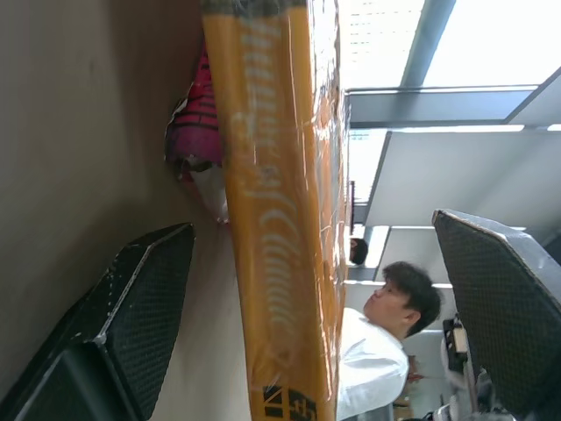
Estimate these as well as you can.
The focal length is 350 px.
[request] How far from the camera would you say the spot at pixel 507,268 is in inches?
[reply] 2.7
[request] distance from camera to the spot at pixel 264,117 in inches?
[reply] 2.7
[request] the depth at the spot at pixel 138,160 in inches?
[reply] 3.6
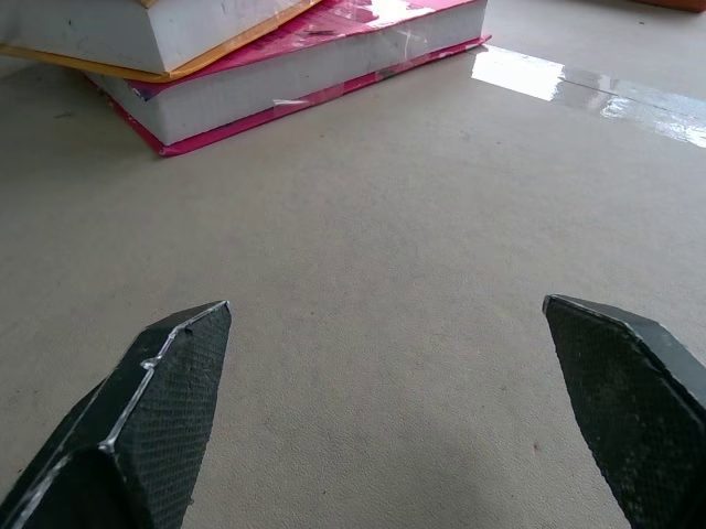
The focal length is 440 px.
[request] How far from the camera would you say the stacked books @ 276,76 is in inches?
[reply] 9.3
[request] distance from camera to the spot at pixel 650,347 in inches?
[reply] 2.6
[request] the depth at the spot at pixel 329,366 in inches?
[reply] 4.9
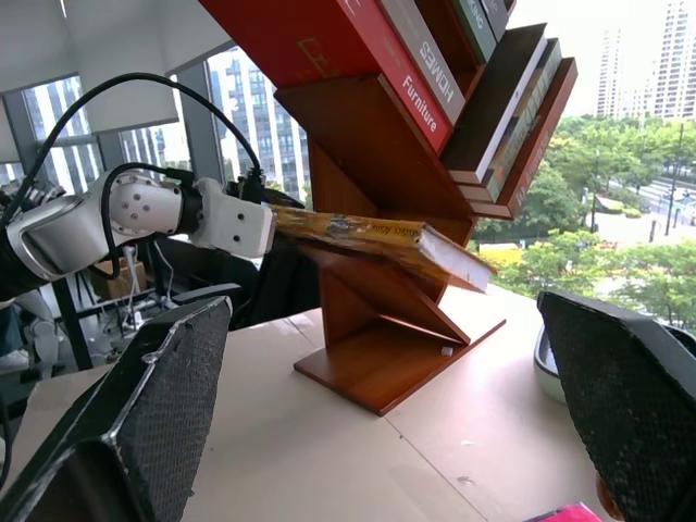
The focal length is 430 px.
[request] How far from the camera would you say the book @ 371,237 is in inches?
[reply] 12.9
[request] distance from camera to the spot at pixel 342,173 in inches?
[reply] 19.6
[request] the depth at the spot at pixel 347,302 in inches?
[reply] 23.5
